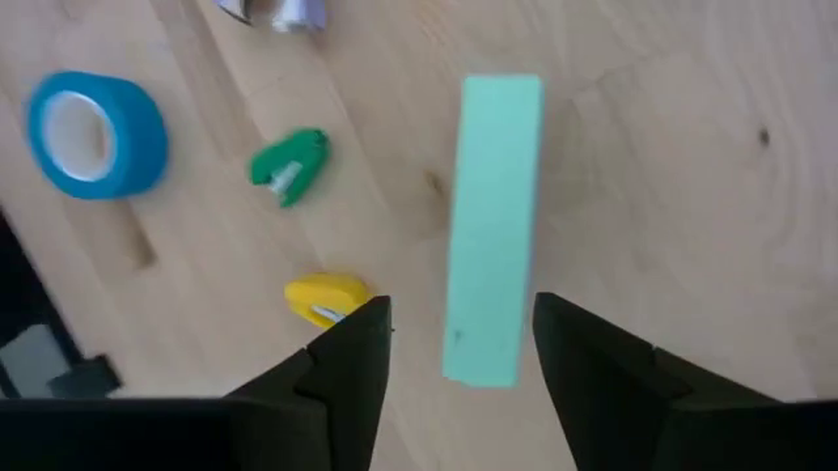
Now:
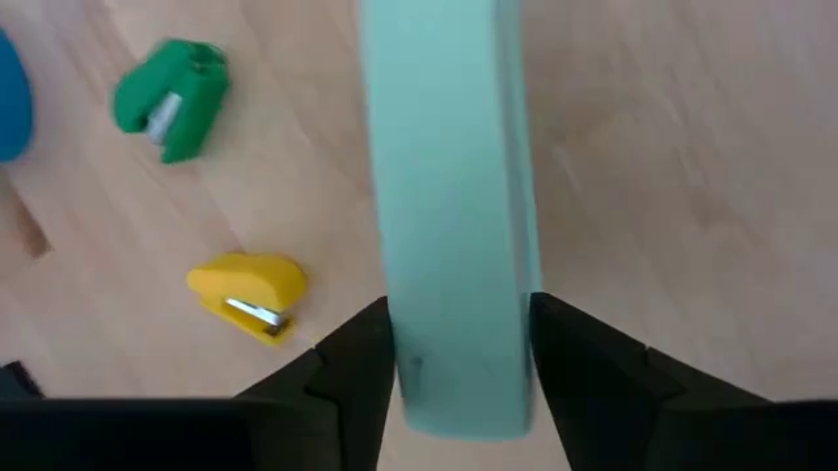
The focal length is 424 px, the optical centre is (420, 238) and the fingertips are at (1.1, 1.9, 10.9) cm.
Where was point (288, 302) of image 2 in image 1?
[354, 308]
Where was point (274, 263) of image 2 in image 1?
[350, 280]
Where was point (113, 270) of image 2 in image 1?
[211, 281]
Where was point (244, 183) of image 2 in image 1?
[331, 224]
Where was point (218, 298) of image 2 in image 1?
[306, 305]
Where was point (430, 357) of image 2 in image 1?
[464, 333]
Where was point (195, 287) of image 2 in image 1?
[290, 296]
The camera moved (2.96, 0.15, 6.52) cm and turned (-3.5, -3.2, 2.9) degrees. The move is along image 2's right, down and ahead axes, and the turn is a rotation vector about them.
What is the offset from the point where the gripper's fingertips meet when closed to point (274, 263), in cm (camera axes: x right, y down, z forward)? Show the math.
In image 1: (350, 280)
Lens distortion: small
With the camera's turn undone = (350, 280) rotated by (3.5, 3.2, -2.9) degrees = (376, 257)
Disparity in x = 376 − 274 = 102 px
Pixels from centre = 376 − 420 = -44 px
Depth = (focal length × move right − pixels from centre × move ahead) ÷ disparity = (424 × 2.96 − (-44) × 6.52) ÷ 102 = (1255.04 − (-286.88)) ÷ 102 = 1541.92 ÷ 102 = 15.1 cm
Right of the camera = (x − centre x) × depth ÷ focal length = (274 − 420) × 15.1 ÷ 424 = -5.2 cm
Down from the camera = (y − centre y) × depth ÷ focal length = (263 − 238) × 15.1 ÷ 424 = 0.9 cm
From the fingertips = (right, down, depth) − fingertips = (-5.2, 0.9, 15.1) − (1.1, 1.9, 10.9) = (-6.3, -1.0, 4.2) cm
Would the fingertips close on that exact spot? no
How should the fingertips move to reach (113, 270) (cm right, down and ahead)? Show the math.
In image 1: (211, 281)
Lens distortion: small
With the camera's turn undone = (211, 281) rotated by (3.5, 3.2, -2.9) degrees = (242, 264)
Disparity in x = 242 − 113 = 129 px
Pixels from centre = 242 − 420 = -178 px
Depth = (focal length × move right − pixels from centre × move ahead) ÷ disparity = (424 × 2.96 − (-178) × 6.52) ÷ 129 = (1255.04 − (-1160.56)) ÷ 129 = 2415.6 ÷ 129 = 18.7 cm
Right of the camera ≈ -13.7 cm
Down from the camera ≈ 1.4 cm
From the fingertips = (right, down, depth) − fingertips = (-13.7, 1.4, 18.7) − (1.1, 1.9, 10.9) = (-14.8, -0.5, 7.8) cm
Would the fingertips close on that exact spot? no
